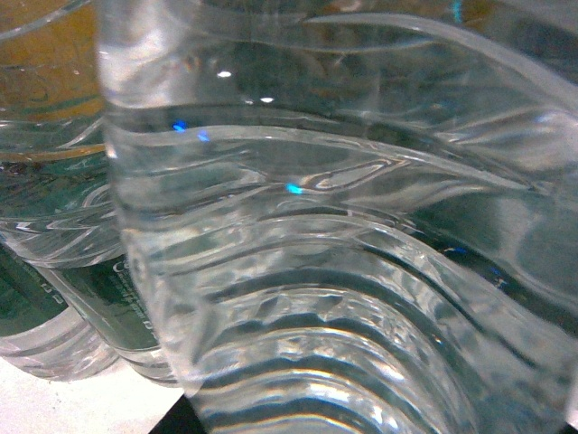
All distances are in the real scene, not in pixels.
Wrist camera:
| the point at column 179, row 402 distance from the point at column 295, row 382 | 1.3 inches. |
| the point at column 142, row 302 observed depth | 5.4 inches. |
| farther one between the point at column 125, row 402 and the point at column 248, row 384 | The point at column 125, row 402. |
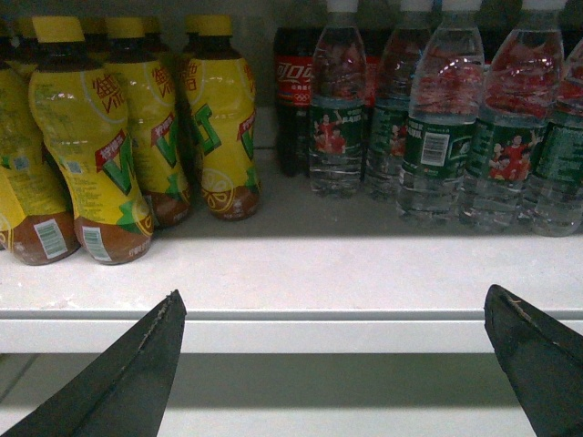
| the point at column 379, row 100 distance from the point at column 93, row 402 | 16.0 inches. |
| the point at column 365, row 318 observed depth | 11.7 inches. |
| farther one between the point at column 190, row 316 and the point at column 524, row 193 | The point at column 524, row 193. |
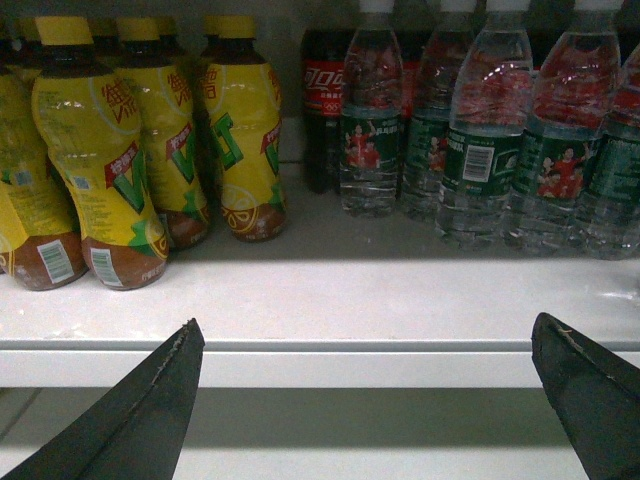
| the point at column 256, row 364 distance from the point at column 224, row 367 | 0.9 inches. |
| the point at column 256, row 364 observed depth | 11.6 inches. |
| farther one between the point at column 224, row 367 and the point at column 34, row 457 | The point at column 224, row 367. |
